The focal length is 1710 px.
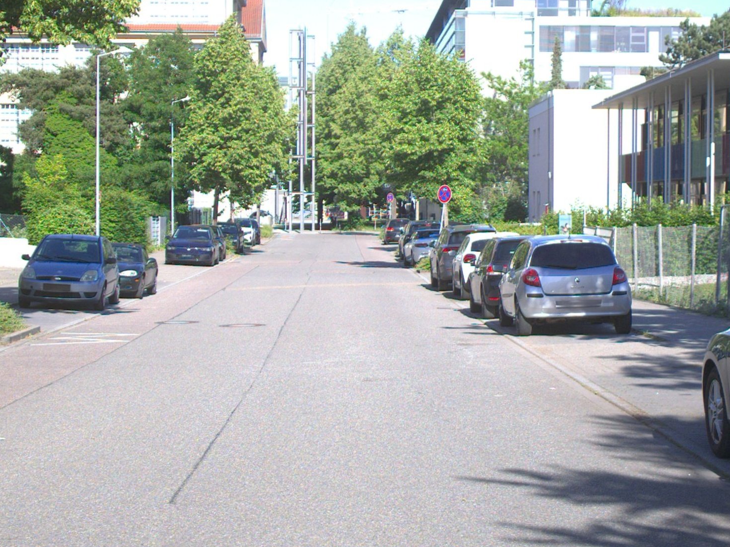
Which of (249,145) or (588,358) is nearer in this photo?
(588,358)

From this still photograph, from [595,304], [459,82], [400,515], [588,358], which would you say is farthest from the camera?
[459,82]

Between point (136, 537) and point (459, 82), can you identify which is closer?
point (136, 537)

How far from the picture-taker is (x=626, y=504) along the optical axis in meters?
9.92

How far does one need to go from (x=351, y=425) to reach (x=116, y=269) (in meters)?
20.4

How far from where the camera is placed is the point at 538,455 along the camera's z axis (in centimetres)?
1212

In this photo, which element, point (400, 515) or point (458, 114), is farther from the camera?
point (458, 114)

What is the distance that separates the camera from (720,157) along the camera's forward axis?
62.8 metres

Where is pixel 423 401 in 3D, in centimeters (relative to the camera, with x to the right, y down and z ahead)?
(55, 119, 1596)

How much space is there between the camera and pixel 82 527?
9.04m

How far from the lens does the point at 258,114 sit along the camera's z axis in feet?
237

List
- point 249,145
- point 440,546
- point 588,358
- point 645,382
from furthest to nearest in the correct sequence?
point 249,145
point 588,358
point 645,382
point 440,546

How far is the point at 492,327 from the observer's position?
2772 centimetres

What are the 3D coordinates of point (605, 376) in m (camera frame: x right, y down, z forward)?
(2.61, 1.11, 18.56)

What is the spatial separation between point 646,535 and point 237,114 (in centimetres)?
6451

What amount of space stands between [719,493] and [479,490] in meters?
1.46

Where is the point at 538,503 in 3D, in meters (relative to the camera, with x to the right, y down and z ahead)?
(1.00, 1.32, 9.87)

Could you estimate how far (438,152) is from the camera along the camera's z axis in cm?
5677

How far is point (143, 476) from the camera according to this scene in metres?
10.9

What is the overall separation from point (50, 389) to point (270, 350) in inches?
217

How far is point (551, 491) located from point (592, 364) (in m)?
9.67

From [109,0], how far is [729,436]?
15408 millimetres

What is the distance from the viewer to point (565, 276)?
24.9 metres
